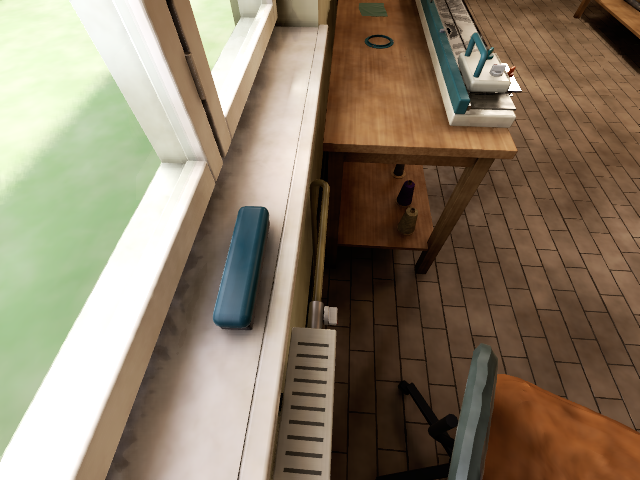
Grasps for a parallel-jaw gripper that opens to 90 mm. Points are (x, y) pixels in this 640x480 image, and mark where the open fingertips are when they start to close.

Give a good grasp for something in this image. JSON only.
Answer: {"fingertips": [[222, 262], [271, 268]]}

